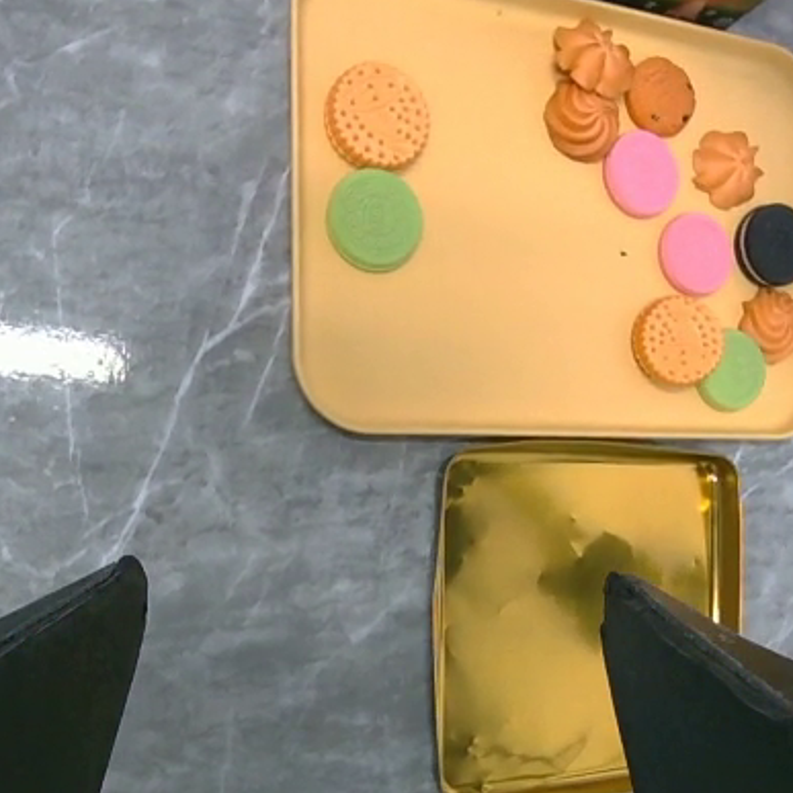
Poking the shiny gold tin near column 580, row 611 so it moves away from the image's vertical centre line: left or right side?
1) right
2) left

2) left

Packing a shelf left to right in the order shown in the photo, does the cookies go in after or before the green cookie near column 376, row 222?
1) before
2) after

2) after

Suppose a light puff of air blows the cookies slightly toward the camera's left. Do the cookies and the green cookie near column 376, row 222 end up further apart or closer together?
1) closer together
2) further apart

1) closer together

